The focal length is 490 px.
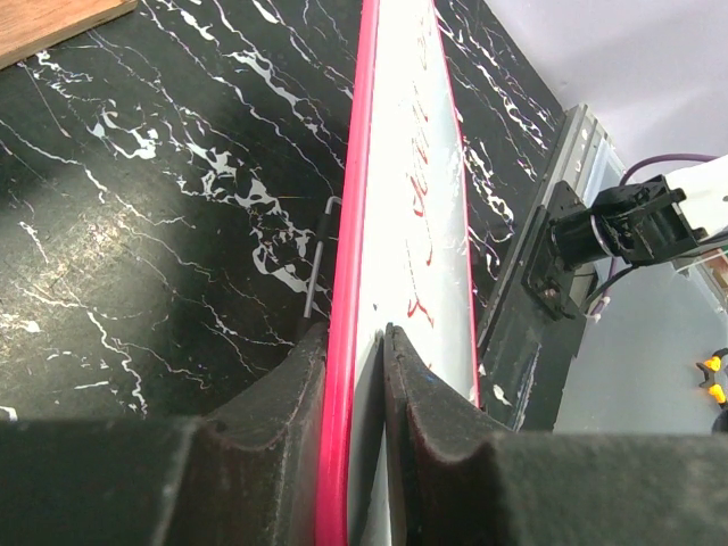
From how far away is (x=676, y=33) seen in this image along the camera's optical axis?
25.31 inches

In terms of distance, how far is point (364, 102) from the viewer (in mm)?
162

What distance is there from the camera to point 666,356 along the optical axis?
0.713m

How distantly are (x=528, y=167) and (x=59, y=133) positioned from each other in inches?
19.98

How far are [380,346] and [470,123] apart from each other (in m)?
0.483

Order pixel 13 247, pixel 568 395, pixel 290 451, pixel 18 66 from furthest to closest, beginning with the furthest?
pixel 568 395 > pixel 18 66 > pixel 13 247 > pixel 290 451

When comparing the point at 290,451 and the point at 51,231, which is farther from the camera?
the point at 51,231

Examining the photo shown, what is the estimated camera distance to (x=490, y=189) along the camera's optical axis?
0.555 meters

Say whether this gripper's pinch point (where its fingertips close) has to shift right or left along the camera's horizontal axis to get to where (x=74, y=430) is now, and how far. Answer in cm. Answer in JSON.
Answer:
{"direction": "left", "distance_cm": 1.7}

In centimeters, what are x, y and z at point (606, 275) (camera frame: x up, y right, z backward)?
(-0.4, 32.8, -66.2)

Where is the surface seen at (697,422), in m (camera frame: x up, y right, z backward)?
(-0.223, 0.498, -0.724)

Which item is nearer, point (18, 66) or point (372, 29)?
point (372, 29)

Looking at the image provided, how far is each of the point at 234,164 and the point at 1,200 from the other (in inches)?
5.84

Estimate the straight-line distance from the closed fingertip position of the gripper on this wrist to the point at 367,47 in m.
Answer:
0.103

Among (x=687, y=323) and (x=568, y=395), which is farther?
(x=687, y=323)

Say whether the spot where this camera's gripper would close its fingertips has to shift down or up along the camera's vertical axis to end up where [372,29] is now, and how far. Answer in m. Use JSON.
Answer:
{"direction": "up", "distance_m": 0.108}

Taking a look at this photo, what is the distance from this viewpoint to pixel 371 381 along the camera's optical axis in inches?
5.06

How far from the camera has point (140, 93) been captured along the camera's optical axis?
1.102ft

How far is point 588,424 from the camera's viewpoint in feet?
1.807

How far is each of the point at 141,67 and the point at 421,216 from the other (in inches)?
9.74

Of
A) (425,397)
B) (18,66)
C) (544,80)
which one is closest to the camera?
(425,397)

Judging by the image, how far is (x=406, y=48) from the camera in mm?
223

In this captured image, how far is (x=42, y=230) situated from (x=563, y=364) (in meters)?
0.508

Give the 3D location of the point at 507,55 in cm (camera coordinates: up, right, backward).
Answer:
(29.4, 19.5, -66.4)

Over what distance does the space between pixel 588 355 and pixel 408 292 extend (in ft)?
1.589

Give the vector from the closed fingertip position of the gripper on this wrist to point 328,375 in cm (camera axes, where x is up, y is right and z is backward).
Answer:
(-0.4, -0.5, 3.8)

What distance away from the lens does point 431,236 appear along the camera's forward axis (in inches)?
9.38
